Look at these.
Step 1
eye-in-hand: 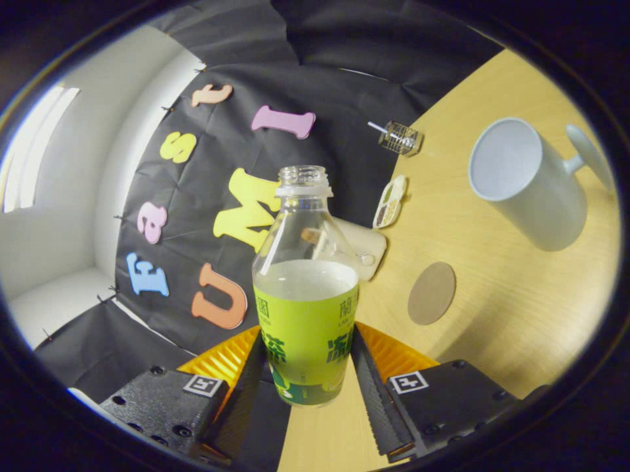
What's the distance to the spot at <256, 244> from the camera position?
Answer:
84.1cm
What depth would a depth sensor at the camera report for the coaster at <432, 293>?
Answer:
26.9cm
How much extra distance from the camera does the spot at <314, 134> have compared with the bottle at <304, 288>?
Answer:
68.2cm
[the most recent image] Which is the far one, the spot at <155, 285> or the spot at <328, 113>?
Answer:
the spot at <155, 285>
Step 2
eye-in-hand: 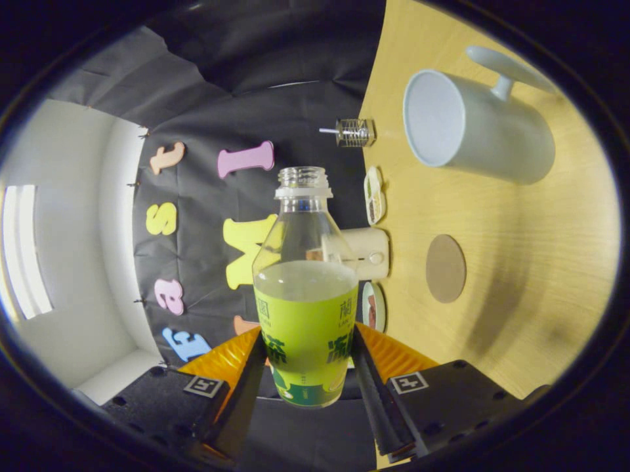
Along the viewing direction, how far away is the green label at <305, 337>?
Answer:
9.7cm
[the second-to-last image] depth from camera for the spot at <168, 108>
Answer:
80.6cm
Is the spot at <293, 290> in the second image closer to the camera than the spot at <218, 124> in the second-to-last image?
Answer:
yes
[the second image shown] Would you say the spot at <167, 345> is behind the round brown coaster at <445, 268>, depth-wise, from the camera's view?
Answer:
yes
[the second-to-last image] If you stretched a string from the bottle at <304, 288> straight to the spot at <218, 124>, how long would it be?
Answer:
106.8cm
